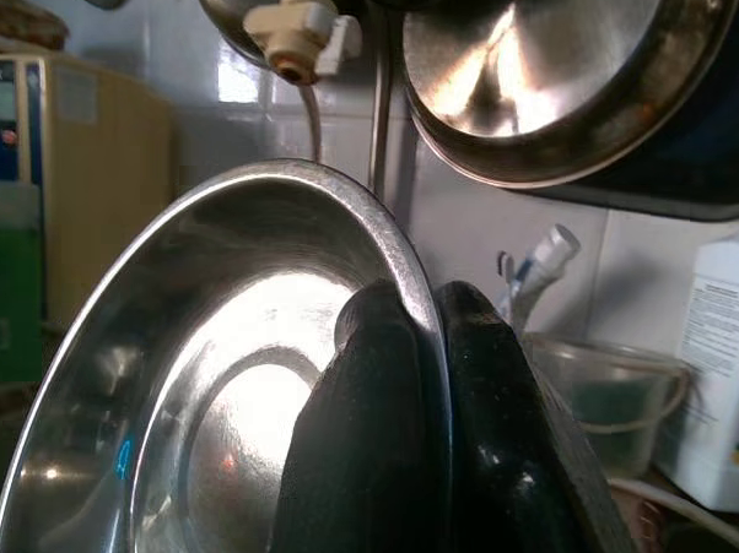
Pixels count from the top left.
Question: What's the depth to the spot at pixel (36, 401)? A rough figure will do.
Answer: 16cm

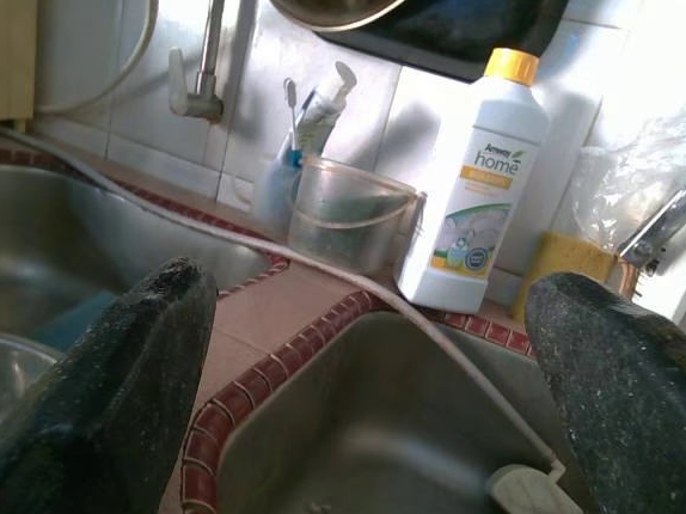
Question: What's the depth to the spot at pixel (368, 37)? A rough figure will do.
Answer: 48cm

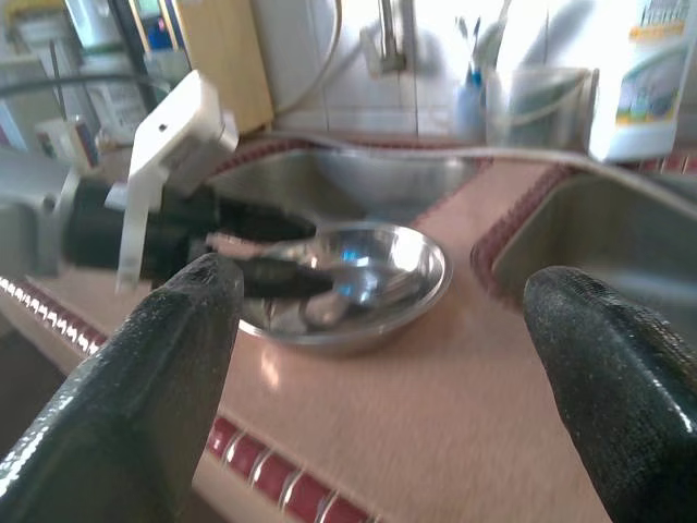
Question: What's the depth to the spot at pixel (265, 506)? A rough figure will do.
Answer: 19cm

